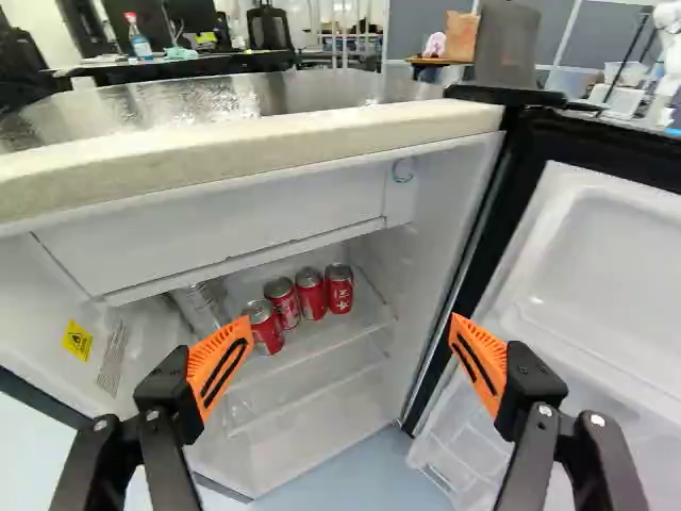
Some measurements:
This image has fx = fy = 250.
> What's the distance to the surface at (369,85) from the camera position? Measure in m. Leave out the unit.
0.295
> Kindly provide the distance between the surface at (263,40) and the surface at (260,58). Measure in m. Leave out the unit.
0.797
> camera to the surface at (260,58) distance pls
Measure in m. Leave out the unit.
1.705
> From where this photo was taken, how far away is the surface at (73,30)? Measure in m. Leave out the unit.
2.798
